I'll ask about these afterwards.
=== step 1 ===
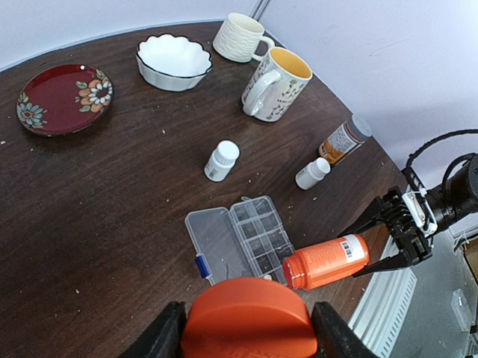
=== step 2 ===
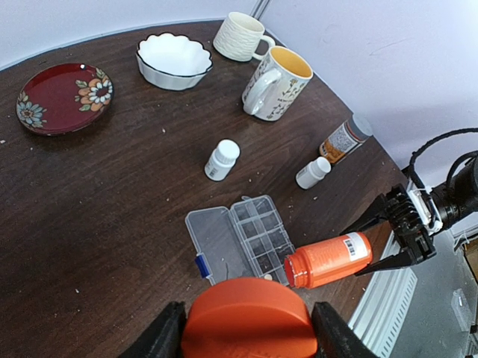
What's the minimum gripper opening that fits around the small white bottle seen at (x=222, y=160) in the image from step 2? ~3.3 cm.
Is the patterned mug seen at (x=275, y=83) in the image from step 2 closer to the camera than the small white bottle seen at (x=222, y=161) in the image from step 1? No.
